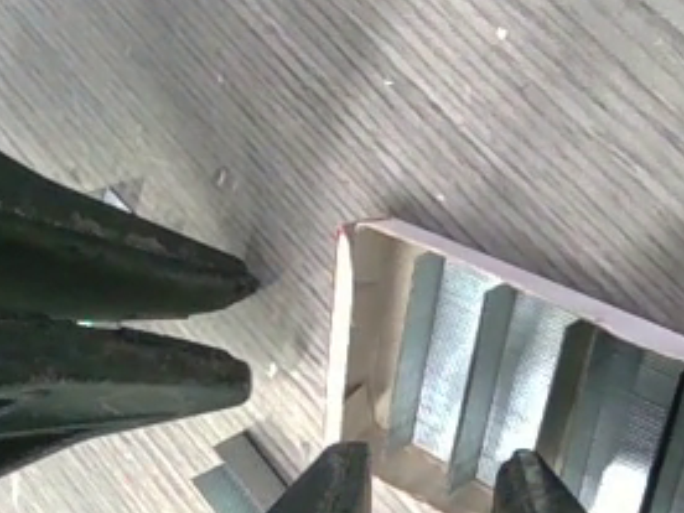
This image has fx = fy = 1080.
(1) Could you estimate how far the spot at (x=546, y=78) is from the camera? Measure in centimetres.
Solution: ~13.7 centimetres
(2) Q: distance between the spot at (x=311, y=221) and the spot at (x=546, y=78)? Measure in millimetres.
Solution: ~51 millimetres
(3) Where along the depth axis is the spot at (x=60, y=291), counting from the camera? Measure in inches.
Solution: ~6.7 inches
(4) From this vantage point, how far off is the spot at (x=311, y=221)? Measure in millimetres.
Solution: ~174 millimetres
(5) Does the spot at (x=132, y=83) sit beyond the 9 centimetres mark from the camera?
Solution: Yes
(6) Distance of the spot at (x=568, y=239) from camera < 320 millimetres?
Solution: Yes
